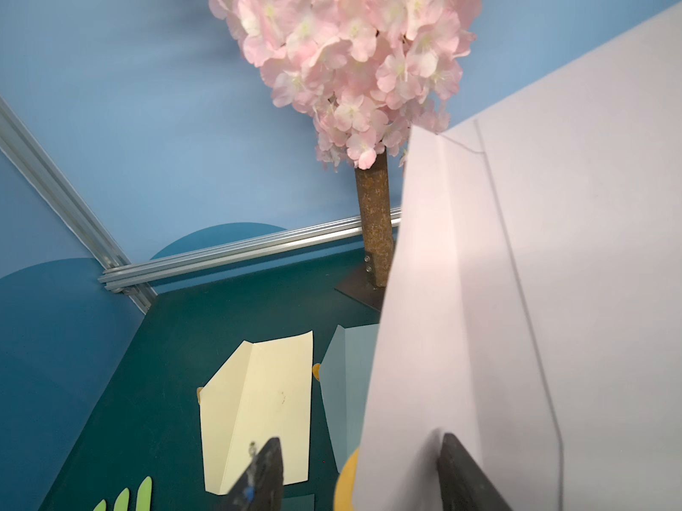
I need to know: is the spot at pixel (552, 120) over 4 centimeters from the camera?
yes
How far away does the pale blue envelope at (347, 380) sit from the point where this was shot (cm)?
41 centimeters
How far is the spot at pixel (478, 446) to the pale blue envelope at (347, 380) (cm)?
33 centimeters
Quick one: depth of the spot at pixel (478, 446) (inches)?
4 inches
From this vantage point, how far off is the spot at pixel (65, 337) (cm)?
51 centimeters
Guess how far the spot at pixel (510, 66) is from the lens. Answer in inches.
19 inches
